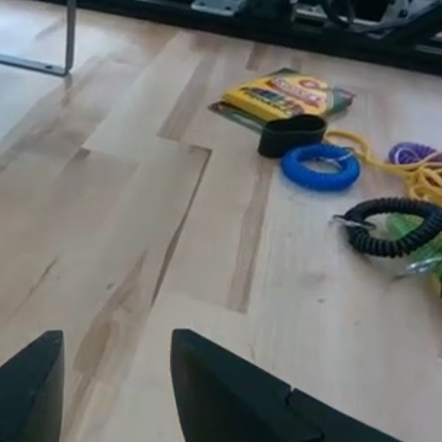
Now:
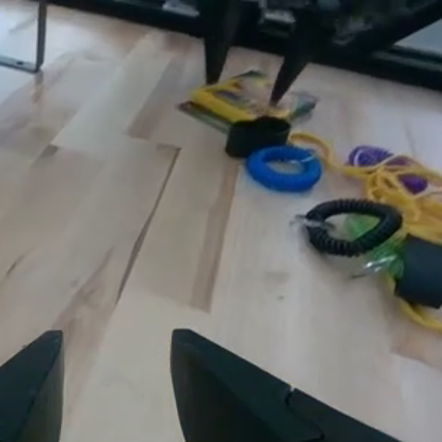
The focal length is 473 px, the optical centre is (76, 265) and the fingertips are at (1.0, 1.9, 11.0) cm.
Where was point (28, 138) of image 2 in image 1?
[59, 142]
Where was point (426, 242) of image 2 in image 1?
out of view
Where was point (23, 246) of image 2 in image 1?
[57, 249]
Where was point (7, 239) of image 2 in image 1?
[41, 242]
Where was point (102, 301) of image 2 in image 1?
[137, 304]
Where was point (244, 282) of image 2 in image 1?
[282, 285]
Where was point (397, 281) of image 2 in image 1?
out of view
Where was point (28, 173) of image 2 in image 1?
[59, 177]
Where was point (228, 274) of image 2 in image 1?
[265, 276]
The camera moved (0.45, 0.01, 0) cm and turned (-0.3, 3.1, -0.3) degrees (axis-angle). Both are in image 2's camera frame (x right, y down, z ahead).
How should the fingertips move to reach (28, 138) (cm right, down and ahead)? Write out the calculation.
Match in image 1: (59, 142)
Lens distortion: small
Corrected for the turn = (59, 142) rotated by (0.3, -3.1, 0.3) degrees = (34, 139)
Disparity in x = 34 - 28 = 6 px, too small to triangulate
Depth by eye ≈ 33.7 cm
Right of the camera = (x - centre x) · depth / focal length = (28 - 76) · 33.7 / 473 = -3.4 cm
Down from the camera = (y - centre y) · depth / focal length = (138 - 265) · 33.7 / 473 = -9.0 cm
From the fingertips = (right, down, depth) - fingertips = (-3.4, -9.0, 33.7) - (1.0, 1.9, 11.0) = (-4.4, -10.9, 22.7) cm
If I closed now, would that point be between the fingertips? no
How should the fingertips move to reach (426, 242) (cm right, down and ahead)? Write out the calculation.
Match in image 1: out of view, so can't triangulate
Depth by eye ≈ 24.7 cm
Right of the camera ≈ 18.6 cm
Down from the camera ≈ -1.3 cm
From the fingertips = (right, down, depth) - fingertips = (18.6, -1.3, 24.7) - (1.0, 1.9, 11.0) = (17.6, -3.2, 13.7) cm
If I closed now, would that point be between the fingertips? no
